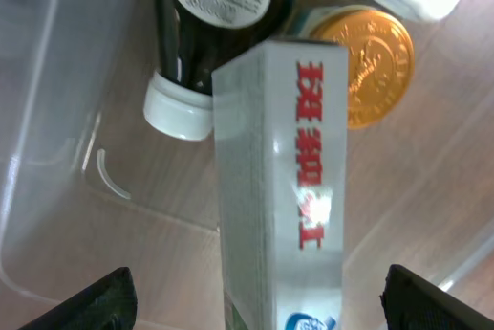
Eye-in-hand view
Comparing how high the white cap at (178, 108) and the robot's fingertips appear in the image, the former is higher.
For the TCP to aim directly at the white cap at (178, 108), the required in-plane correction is 3.2 cm left and 4.2 cm up.
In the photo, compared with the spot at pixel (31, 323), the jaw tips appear higher.
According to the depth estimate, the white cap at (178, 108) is 12.1 cm from the camera.
